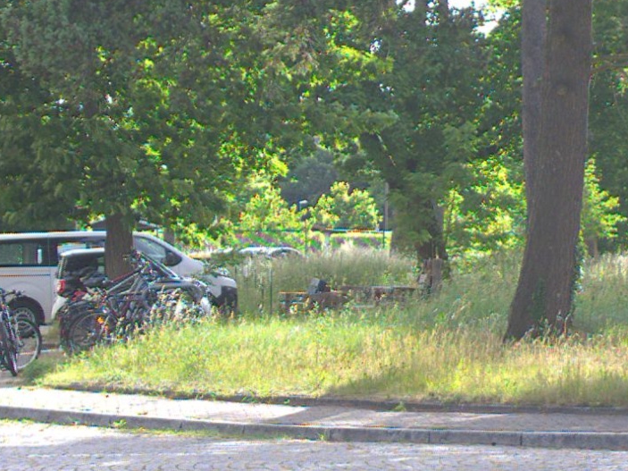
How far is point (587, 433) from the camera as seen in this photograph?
2438 centimetres

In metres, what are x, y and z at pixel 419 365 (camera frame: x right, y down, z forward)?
(1.06, 1.30, 30.77)

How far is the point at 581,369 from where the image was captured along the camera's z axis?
27.7 m

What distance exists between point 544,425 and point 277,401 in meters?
3.75

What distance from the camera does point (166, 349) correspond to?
3271 centimetres

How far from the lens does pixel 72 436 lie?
81.8 ft

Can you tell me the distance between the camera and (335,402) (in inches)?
1088

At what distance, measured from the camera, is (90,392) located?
31.0 m

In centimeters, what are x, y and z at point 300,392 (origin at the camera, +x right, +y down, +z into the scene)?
(-13, 144, 2818)

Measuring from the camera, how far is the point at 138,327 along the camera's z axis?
38.8 m

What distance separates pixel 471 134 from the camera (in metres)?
68.8

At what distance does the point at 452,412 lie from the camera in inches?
1046

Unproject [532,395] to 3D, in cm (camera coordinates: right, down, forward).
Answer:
(190, 138, 2656)
